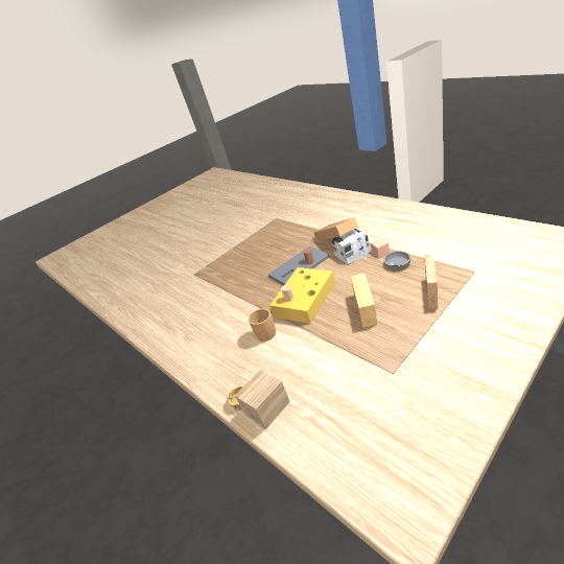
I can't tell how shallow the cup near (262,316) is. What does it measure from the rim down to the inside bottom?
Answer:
4.7 cm
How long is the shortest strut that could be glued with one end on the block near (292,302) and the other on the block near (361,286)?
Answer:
6.2 cm
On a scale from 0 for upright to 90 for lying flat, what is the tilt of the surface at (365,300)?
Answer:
89°
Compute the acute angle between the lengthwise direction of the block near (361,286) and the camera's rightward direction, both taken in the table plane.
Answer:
89°
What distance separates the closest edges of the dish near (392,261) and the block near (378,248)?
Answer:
1.9 cm
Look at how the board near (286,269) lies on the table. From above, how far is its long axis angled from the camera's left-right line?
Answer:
39°
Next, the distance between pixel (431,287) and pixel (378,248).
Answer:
22.6 cm
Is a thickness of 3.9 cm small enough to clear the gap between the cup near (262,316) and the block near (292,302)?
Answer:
no
